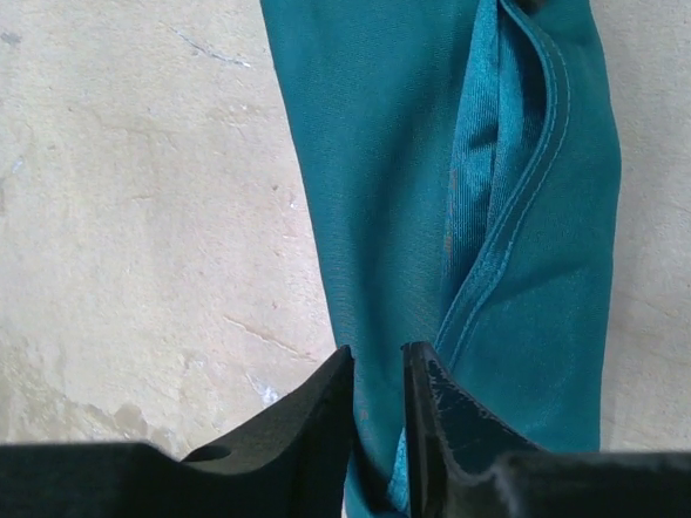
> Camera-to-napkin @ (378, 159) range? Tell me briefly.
Estimated at 172 millimeters.
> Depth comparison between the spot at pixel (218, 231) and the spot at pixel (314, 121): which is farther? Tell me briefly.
That would be the spot at pixel (218, 231).
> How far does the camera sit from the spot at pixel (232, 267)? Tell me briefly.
The camera is 215 millimeters from the spot at pixel (232, 267).
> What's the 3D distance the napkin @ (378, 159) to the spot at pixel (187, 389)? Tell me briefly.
Best guess: 141 millimeters.
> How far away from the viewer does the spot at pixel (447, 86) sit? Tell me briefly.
Roughly 159 millimeters from the viewpoint.
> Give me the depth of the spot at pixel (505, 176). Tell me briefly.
It's 136 millimeters away.
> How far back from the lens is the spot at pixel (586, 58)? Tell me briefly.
Around 141 millimeters.
